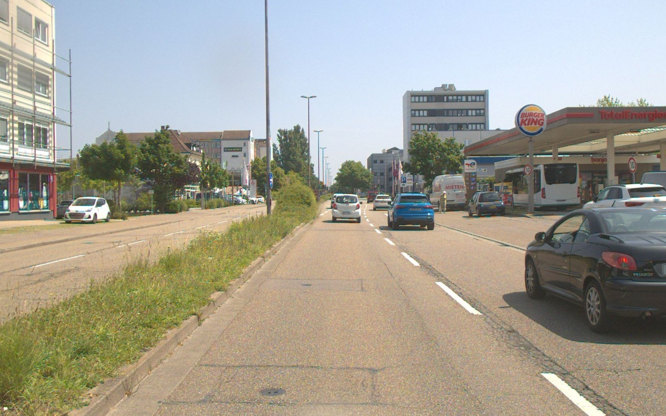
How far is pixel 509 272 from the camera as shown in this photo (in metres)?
13.2

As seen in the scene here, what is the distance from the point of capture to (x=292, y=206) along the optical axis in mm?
35291

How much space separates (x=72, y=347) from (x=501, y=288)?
24.4 feet

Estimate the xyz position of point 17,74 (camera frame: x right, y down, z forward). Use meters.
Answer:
(-19.61, -7.89, 40.82)

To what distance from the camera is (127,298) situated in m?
7.64

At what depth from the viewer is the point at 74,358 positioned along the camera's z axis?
529 centimetres

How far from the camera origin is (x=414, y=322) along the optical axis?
26.5 ft

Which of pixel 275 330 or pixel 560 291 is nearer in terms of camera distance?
pixel 275 330

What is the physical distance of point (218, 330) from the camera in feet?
24.6

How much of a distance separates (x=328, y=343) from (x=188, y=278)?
359 centimetres

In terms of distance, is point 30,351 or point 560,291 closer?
point 30,351

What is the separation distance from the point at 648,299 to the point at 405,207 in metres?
21.6

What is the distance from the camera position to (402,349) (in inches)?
264

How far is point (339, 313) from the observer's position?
8626 mm

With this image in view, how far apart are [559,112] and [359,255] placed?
25.3 m

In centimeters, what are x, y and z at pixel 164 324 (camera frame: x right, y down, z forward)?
(-175, 116, 687)

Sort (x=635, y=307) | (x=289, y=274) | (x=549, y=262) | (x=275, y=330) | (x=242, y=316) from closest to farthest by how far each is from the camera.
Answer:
(x=635, y=307), (x=275, y=330), (x=242, y=316), (x=549, y=262), (x=289, y=274)

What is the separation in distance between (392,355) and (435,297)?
3.71 metres

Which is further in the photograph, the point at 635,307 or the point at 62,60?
the point at 62,60

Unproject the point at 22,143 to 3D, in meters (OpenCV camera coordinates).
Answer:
(-19.60, -3.86, 41.59)

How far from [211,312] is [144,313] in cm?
138

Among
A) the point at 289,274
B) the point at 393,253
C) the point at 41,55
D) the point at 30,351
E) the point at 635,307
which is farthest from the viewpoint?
the point at 41,55

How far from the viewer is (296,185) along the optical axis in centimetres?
3977
